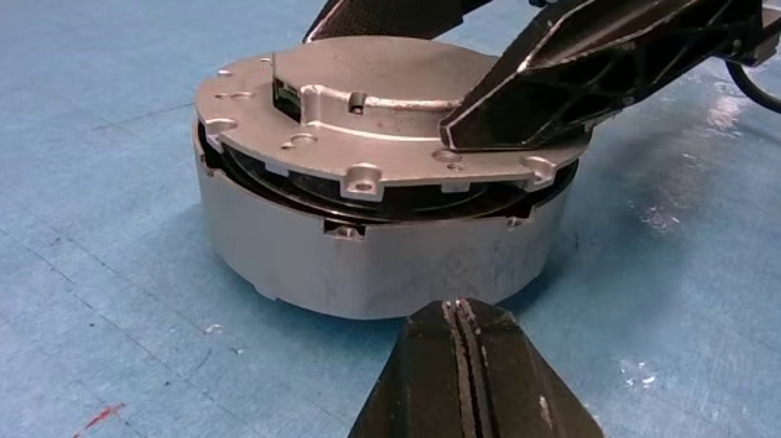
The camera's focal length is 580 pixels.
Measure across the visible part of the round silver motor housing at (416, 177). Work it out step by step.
Real span ≈ 8.2 cm
Edges: (198, 177), (570, 177)
Span in the image = 570 − 198 = 372 px
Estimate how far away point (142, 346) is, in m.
0.128
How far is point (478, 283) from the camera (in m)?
0.122
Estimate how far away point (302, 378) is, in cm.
12.5
